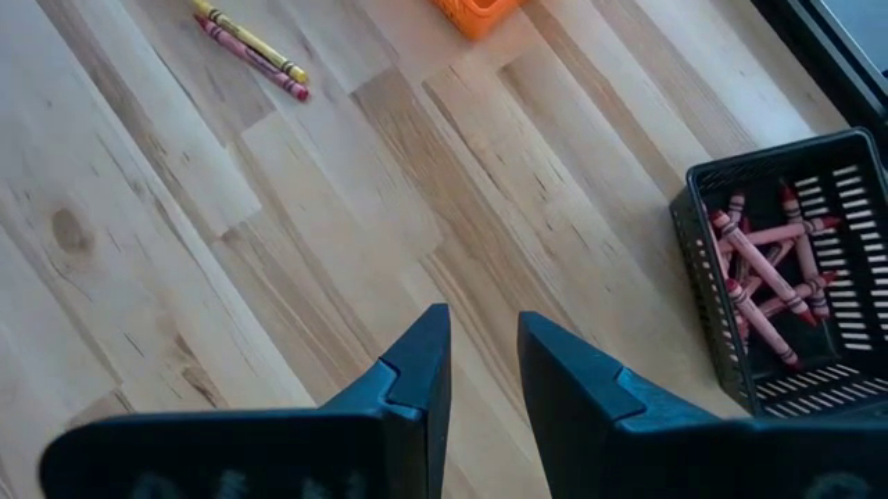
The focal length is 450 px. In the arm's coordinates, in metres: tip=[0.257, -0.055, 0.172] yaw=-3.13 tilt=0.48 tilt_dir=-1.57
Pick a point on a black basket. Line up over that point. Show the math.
Black basket: at (791, 264)
Going straight down, the gripper lands at: (466, 312)
Offset right in the picture: about 0.217 m
Offset up in the picture: about 0.031 m
Picture right, in the arm's axes = (cos(yaw), sin(yaw)) = (cos(-3.13), sin(-3.13)) = (-1.000, -0.012)
Picture up, in the arm's axes = (-sin(yaw), cos(yaw)) = (0.012, -1.000)
Move = offset right * picture right + offset up * picture up = 0.217 * (-1.000, -0.012) + 0.031 * (0.012, -1.000) = (-0.217, -0.034) m
Goal = tip + move = (0.257, -0.055) + (-0.217, -0.034) = (0.040, -0.089) m
Length of the move = sqrt((-0.217)^2 + (-0.034)^2) = 0.220 m
Lined up before the move (within 0.02 m)? 0.220 >= 0.02, so no
